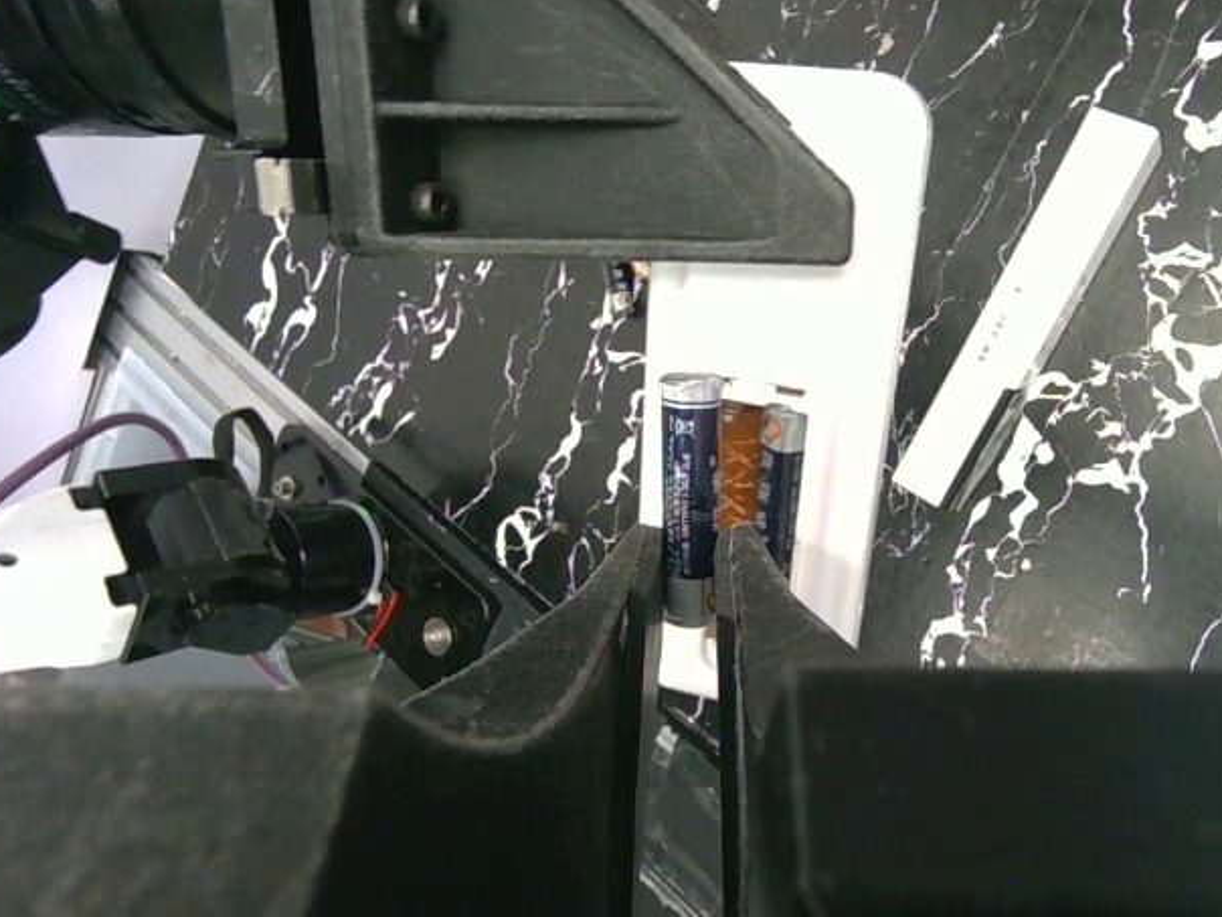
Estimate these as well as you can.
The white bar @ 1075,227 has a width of 2.7 centimetres.
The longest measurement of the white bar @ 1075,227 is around 15.1 centimetres.
